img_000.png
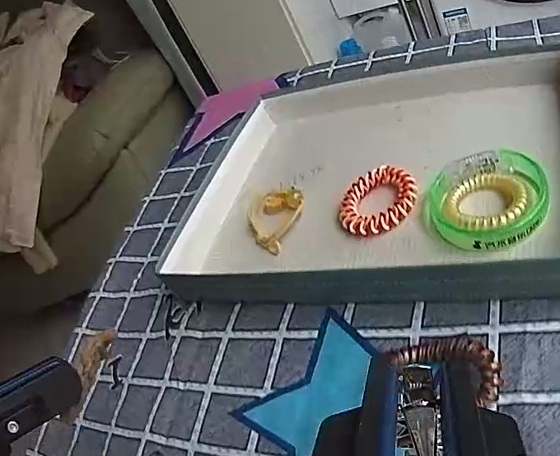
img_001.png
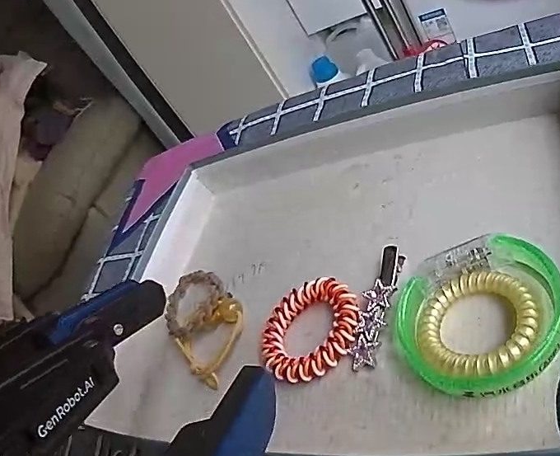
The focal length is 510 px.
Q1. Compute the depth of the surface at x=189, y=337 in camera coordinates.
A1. 298 millimeters.

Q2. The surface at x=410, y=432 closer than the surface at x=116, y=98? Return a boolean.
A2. True

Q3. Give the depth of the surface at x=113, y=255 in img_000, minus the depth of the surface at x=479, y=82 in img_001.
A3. 211 millimeters.

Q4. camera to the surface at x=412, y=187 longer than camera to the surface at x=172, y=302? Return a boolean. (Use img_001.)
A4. False

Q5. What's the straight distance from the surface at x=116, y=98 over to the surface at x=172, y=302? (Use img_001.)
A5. 978 millimeters.

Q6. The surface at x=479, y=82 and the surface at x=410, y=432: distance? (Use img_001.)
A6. 194 millimeters.

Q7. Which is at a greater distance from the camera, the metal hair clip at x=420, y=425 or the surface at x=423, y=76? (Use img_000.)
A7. The surface at x=423, y=76.

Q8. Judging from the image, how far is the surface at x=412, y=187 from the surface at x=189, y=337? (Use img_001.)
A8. 159 millimeters.

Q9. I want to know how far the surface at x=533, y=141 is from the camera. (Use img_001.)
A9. 254 millimeters.

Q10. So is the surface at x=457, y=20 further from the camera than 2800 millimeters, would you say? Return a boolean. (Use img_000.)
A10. False

